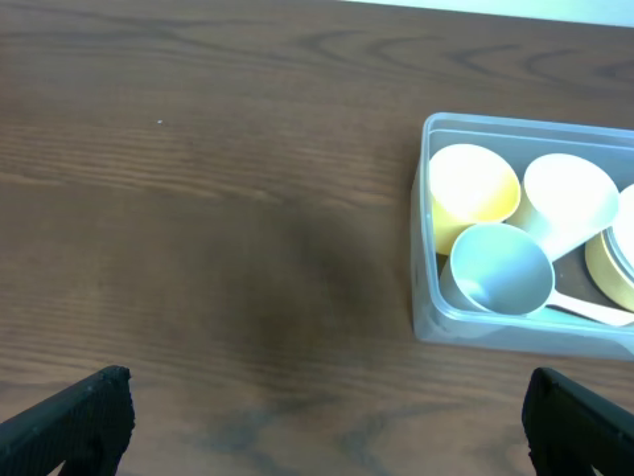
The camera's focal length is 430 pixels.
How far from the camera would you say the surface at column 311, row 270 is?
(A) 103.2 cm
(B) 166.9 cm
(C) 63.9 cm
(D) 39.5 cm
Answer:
(D)
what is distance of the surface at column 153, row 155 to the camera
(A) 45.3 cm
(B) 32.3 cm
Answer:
(A)
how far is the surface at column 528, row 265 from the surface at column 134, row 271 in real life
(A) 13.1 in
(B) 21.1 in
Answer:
(A)
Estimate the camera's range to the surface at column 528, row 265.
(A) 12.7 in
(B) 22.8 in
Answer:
(A)
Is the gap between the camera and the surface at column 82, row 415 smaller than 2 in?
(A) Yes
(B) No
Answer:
(B)
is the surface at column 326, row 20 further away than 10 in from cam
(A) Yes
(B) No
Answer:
(A)
